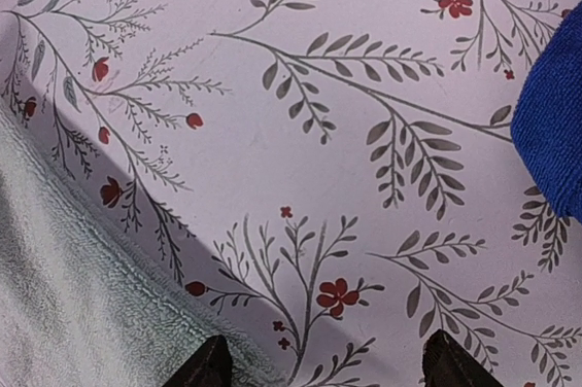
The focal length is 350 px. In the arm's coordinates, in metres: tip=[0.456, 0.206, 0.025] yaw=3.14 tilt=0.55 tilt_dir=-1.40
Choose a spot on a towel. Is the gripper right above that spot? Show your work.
Towel: pixel (96, 328)
Spot straight below the gripper: (332, 332)
Offset right in the picture ≈ -0.087 m
Offset up in the picture ≈ -0.003 m
Picture right, in the arm's axes = (cos(yaw), sin(yaw)) = (cos(3.14), sin(3.14)) = (-1.000, 0.002)
Picture up, in the arm's axes = (-sin(yaw), cos(yaw)) = (-0.002, -1.000)
Move = offset right × picture right + offset up × picture up = -0.087 × (-1.000, 0.002) + (-0.003) × (-0.002, -1.000) = (0.087, 0.003) m
New position = tip + move = (0.456, 0.206) + (0.087, 0.003) = (0.543, 0.209) m
Distance to move = √(0.087² + 0.003²) = 0.087 m
Lined up (within 0.02 m)? 0.087 ≥ 0.02, so no
